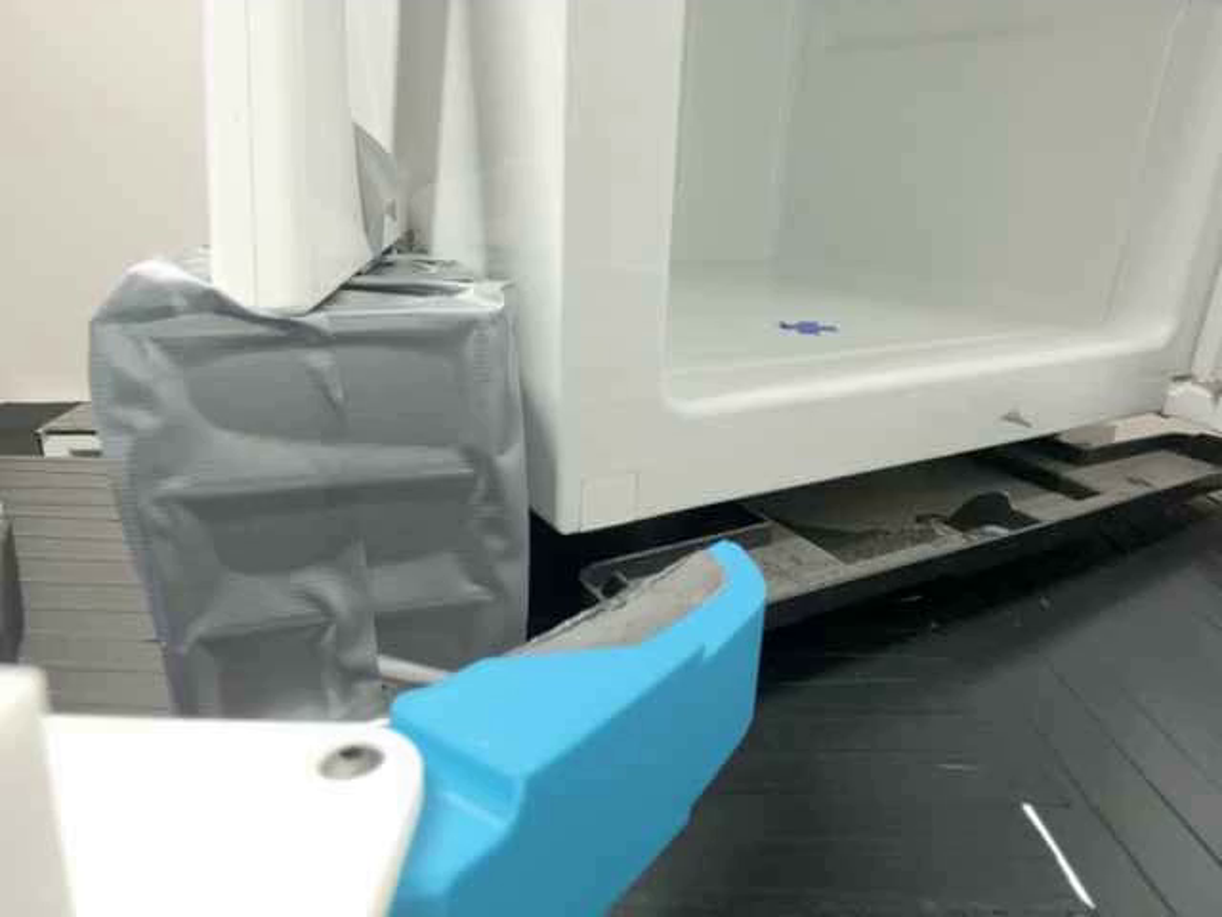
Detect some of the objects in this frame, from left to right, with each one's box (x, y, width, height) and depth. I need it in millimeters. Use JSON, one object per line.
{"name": "gray wrapped box", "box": [92, 256, 435, 462], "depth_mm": 198}
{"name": "white microwave", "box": [348, 0, 874, 533], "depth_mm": 635}

